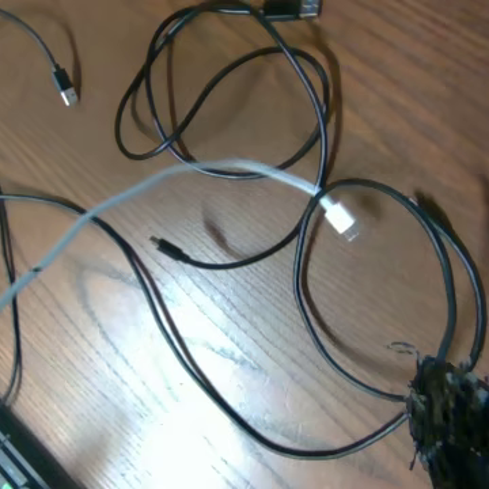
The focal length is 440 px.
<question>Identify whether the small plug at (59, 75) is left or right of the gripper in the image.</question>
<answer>left</answer>
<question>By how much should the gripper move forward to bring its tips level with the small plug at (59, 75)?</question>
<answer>about 0.331m</answer>
